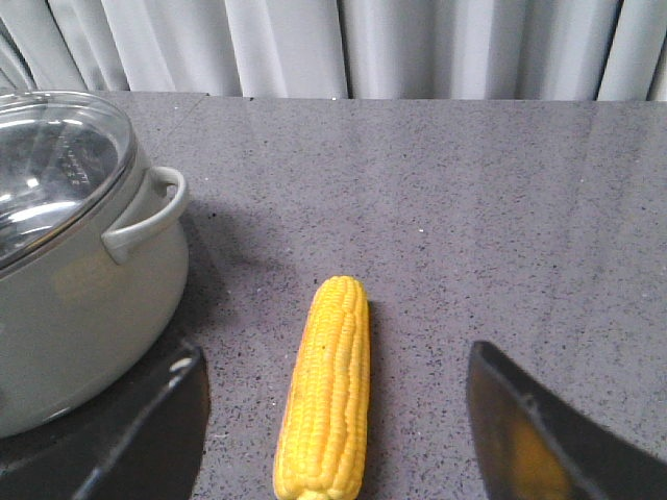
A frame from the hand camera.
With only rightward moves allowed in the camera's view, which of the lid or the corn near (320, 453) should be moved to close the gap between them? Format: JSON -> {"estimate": "the lid"}
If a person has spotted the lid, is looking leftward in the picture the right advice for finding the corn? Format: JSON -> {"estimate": "no"}
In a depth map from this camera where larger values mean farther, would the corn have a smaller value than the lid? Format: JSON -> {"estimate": "yes"}
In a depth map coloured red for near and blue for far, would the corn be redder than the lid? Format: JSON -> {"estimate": "yes"}
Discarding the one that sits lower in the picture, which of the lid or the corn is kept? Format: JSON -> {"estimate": "the lid"}
